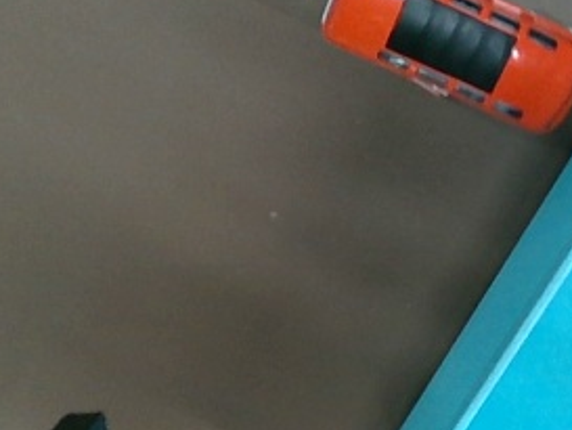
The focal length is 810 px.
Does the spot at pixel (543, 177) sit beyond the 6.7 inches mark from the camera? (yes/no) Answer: yes
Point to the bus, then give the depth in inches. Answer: (455, 32), 13.0 inches
